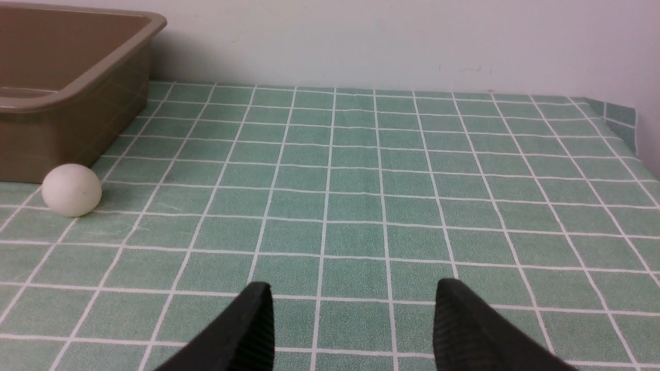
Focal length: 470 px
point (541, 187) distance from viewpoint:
42.1 cm
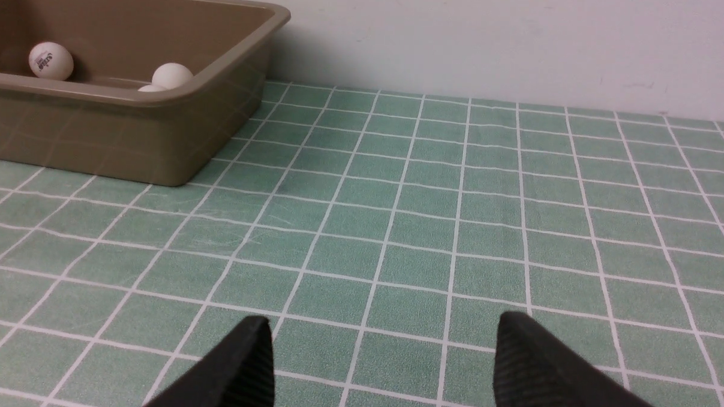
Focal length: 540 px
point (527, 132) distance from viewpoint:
51.6 cm
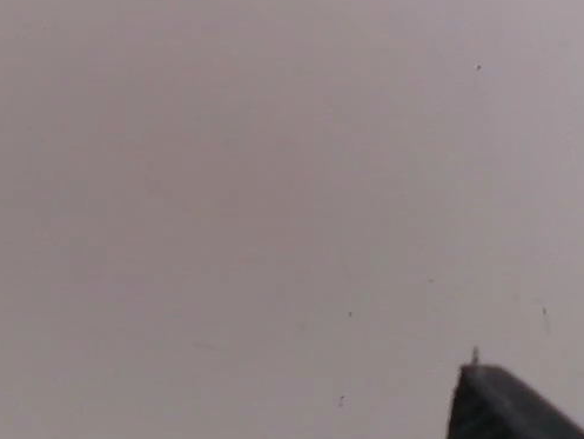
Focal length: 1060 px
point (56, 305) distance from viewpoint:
56.6 cm
